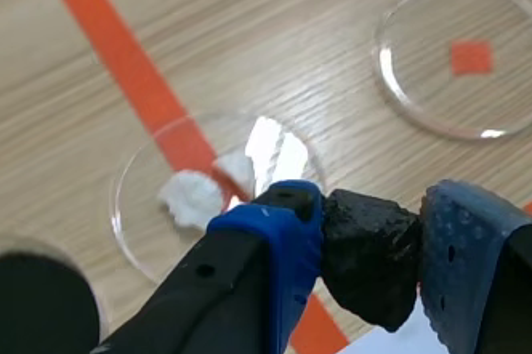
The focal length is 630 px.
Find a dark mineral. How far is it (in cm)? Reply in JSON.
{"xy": [370, 236], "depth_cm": 14.4}
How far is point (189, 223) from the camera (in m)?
0.26
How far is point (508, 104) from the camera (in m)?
0.30
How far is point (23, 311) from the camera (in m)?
0.25
